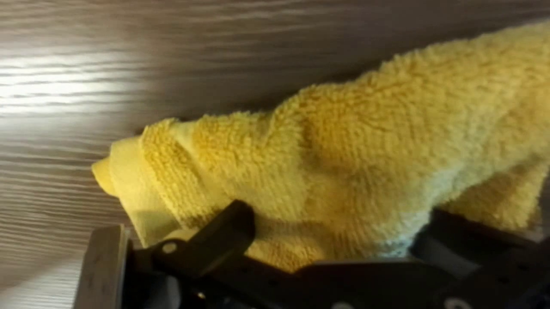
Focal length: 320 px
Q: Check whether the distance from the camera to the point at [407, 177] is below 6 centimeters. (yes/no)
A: no
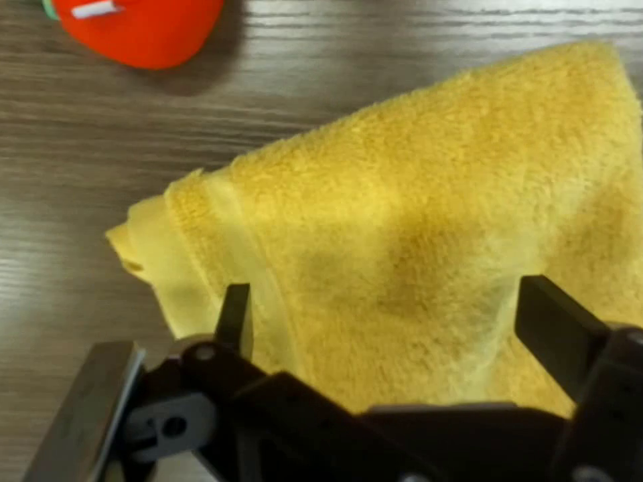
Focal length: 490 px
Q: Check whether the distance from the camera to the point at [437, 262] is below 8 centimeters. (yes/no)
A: no
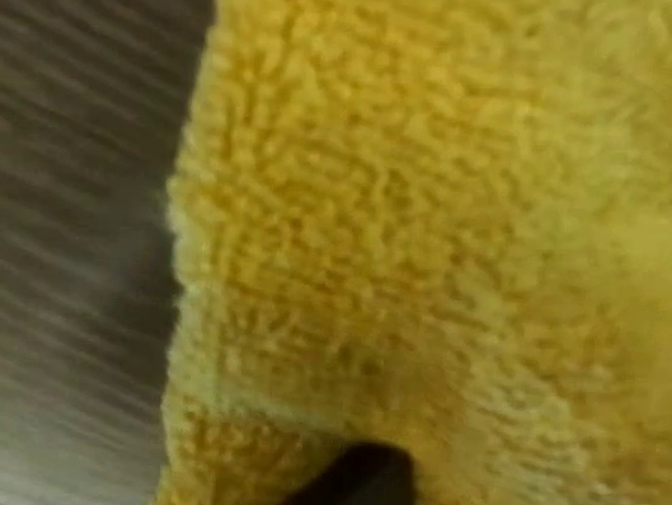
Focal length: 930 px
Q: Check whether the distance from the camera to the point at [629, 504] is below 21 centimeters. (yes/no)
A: yes
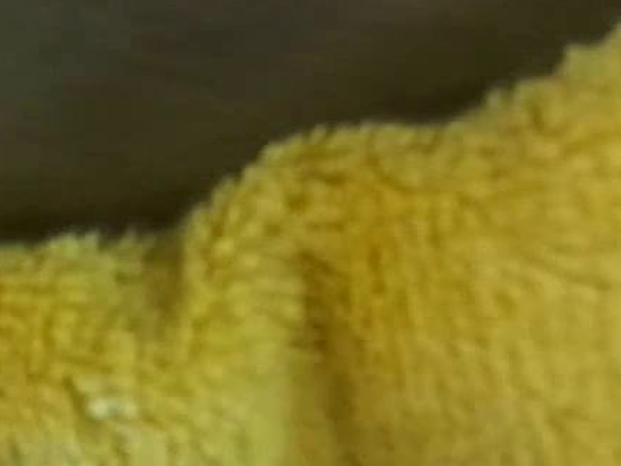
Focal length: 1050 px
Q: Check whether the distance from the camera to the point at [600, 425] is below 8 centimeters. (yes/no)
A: no
